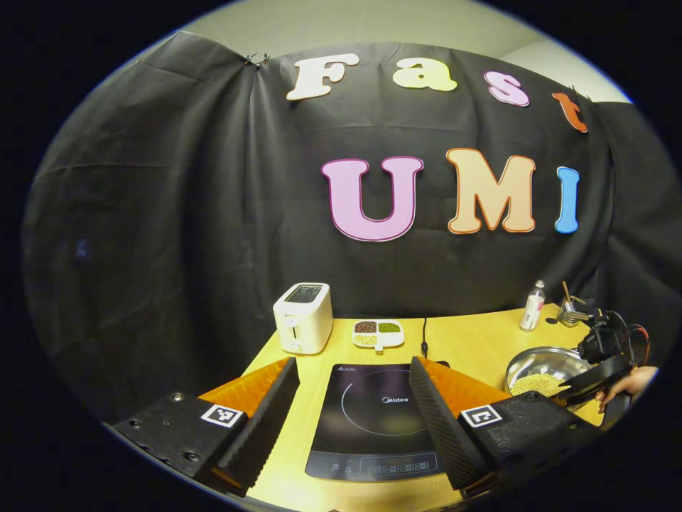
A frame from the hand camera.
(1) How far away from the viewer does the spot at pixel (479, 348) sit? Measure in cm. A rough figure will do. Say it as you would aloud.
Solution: fifty-one centimetres
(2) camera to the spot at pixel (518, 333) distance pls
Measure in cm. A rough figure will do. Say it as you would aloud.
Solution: fifty-three centimetres
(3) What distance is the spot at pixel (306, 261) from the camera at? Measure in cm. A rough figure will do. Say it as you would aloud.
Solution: seventy-eight centimetres
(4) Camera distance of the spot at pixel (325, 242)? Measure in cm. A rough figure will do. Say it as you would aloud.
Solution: seventy-five centimetres
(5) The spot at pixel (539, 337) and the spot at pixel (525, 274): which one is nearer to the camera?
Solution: the spot at pixel (539, 337)
